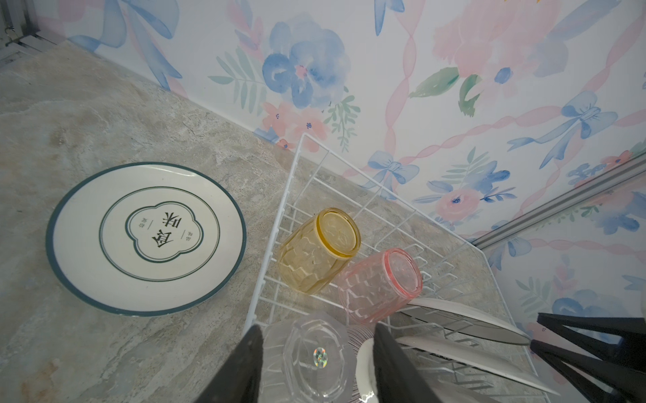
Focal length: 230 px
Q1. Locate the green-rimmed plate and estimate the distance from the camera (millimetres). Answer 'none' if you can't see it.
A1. (x=145, y=237), 251mm

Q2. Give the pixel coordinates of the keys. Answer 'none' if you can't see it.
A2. none

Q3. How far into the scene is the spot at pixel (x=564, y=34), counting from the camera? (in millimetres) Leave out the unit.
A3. 383

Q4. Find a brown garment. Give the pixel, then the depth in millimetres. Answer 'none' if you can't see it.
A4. none

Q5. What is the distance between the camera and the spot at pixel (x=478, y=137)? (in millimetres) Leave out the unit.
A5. 520

